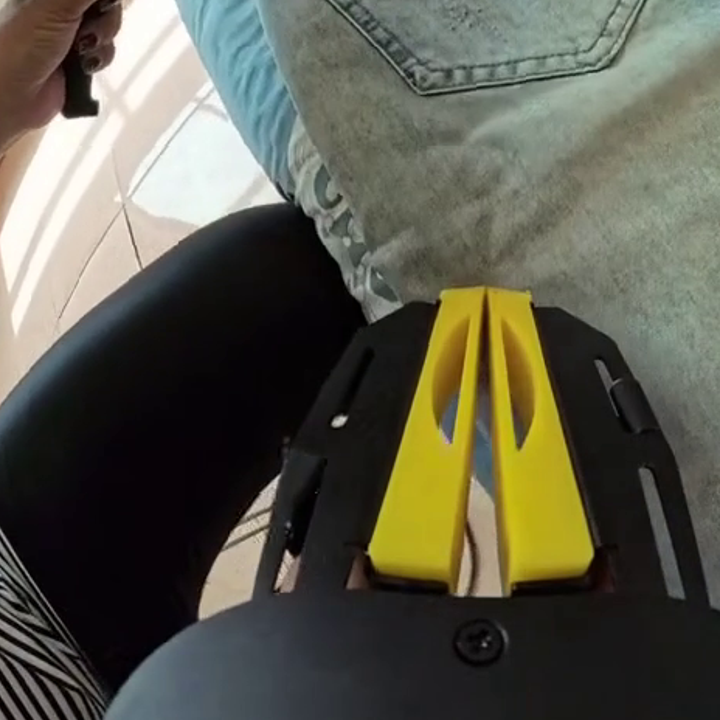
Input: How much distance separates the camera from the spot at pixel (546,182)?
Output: 15.2 cm
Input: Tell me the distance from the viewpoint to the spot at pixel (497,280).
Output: 15.7 cm
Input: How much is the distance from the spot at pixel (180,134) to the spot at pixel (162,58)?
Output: 45.9 cm
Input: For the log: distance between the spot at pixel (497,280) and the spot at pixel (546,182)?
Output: 4.6 cm
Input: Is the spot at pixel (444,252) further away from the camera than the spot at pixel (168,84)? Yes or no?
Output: no
